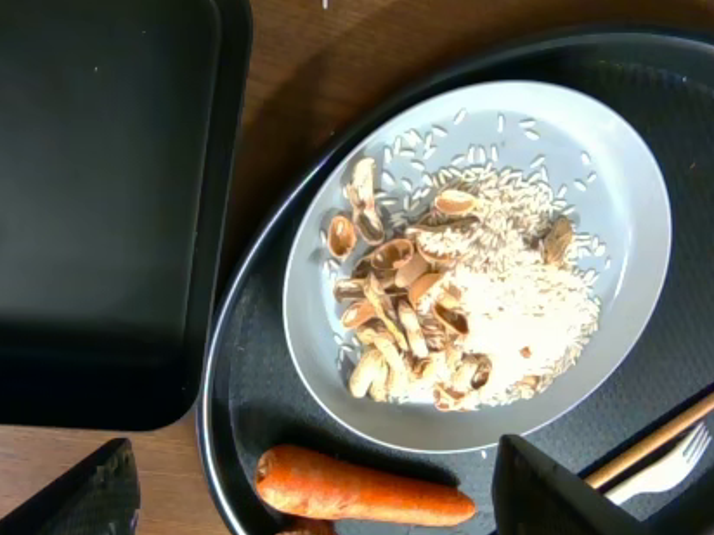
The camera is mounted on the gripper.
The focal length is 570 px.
How far left or right, up or down, and forward or back must the fingertips move to reach the tapered orange carrot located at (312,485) in centimetres? Use signs: + is right and up and forward. Answer: (-0.3, -15.1, +13.5)
how far ahead along the gripper direction is the plate located at (524,127)
In centimetres, please. Answer: 17.5
Is the plate located at (524,127) positioned to the left or right of the gripper in this frame? Answer: right
